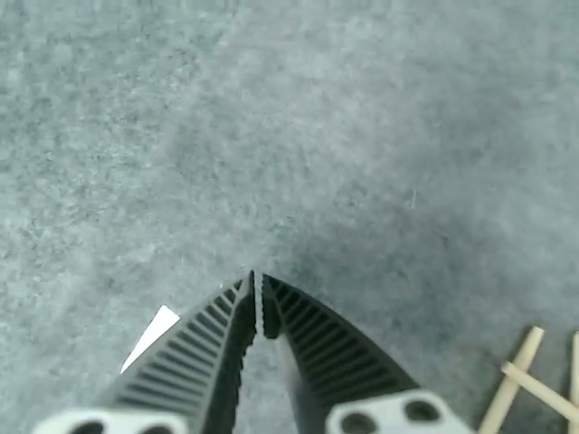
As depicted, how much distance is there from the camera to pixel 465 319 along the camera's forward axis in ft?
0.533

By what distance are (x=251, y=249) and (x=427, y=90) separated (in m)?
0.095

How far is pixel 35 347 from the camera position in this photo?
157mm

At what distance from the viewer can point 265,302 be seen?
0.392 feet

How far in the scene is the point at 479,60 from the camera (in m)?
0.166

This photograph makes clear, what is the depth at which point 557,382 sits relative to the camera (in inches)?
6.41

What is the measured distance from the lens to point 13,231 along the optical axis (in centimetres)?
15.9

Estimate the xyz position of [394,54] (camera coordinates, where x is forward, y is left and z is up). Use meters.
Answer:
(0.165, -0.043, 0.066)

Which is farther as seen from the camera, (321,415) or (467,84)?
(467,84)

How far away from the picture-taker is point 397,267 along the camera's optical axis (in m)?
0.162

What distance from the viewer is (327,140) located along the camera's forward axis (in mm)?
163

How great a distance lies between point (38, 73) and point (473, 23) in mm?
175

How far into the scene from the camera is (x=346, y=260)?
0.531ft

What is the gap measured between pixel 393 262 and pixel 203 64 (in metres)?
0.109

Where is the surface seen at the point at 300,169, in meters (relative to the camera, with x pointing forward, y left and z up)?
(0.162, -0.005, 0.019)

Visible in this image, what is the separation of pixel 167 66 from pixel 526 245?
159 mm

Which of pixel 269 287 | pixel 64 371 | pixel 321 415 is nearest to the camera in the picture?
pixel 321 415

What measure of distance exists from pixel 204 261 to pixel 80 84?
85 millimetres

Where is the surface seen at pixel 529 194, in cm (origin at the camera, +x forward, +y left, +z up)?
(16.5, -9.7, 0.9)

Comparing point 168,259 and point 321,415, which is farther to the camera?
point 168,259

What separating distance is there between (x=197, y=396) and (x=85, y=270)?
3.95 inches

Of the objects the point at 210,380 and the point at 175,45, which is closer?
the point at 210,380

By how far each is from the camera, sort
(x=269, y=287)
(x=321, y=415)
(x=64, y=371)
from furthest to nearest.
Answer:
(x=64, y=371), (x=269, y=287), (x=321, y=415)
